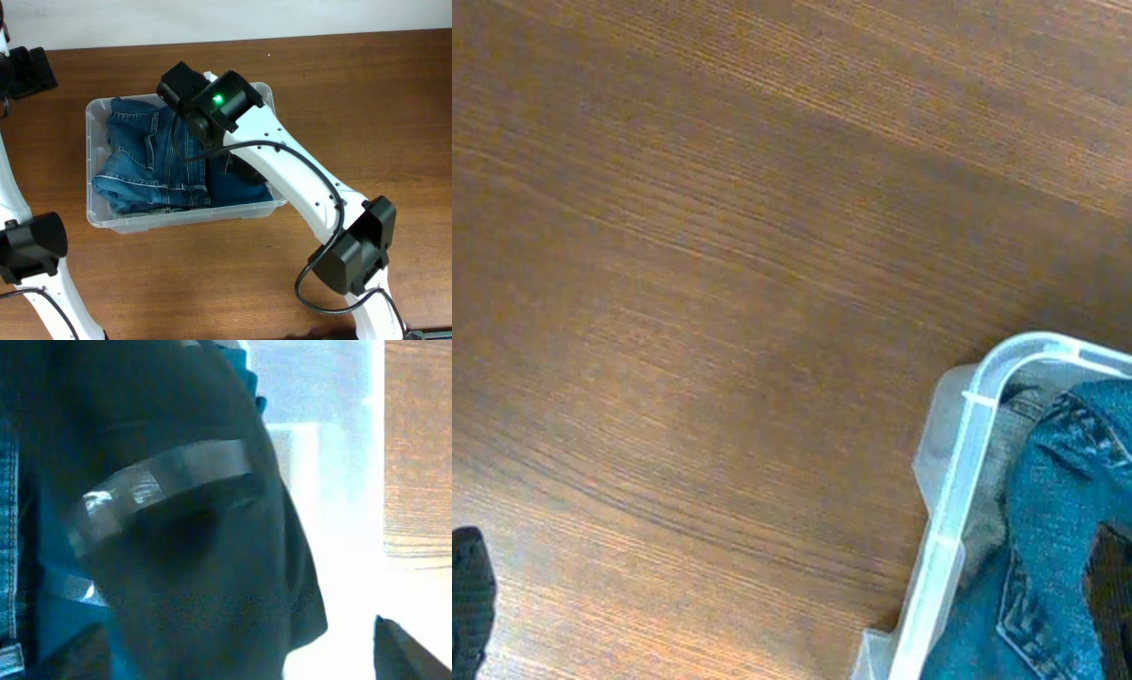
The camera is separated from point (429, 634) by 14.0 inches.
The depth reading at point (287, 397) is 11.9 inches.
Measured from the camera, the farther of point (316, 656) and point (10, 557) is point (316, 656).
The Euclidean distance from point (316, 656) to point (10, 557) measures 9.4 inches.
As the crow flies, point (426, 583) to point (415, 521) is 2.2 inches.
